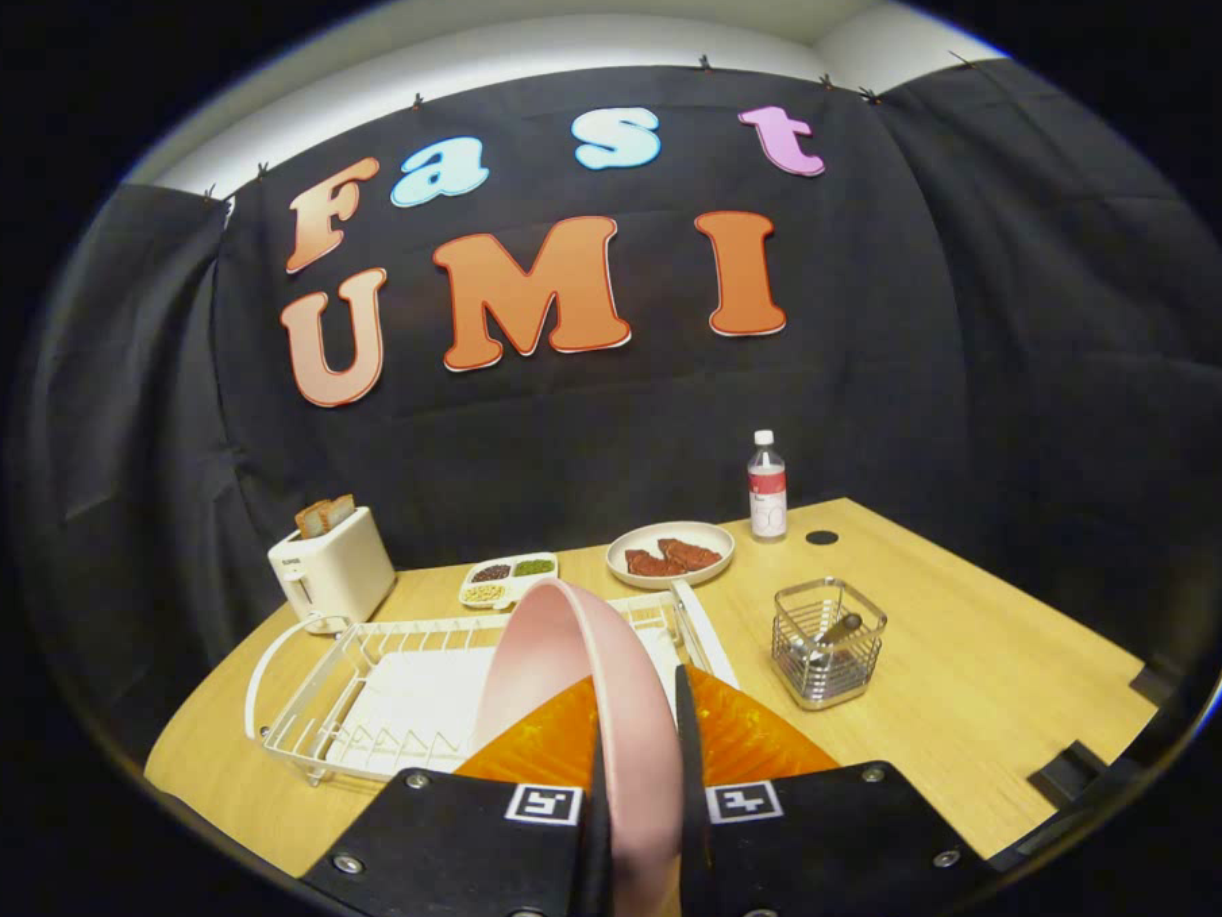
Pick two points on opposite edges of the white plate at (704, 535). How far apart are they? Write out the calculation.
Actual size ≈ 19.8 cm
Edge pixels: (607, 564), (733, 546)
Apparent size = √((733 − 607)² + (564 − 546)²) = 127 px
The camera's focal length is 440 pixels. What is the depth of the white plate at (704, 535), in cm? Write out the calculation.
Depth = focal length × actual size / apparent size = 440 × 19.8 / 127 = 68.6 cm
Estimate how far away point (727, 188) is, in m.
0.698
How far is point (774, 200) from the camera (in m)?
0.711
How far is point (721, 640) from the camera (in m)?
0.454
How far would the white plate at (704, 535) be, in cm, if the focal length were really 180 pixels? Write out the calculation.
Depth = focal length × actual size / apparent size = 180 × 19.8 / 127 = 28.1 cm
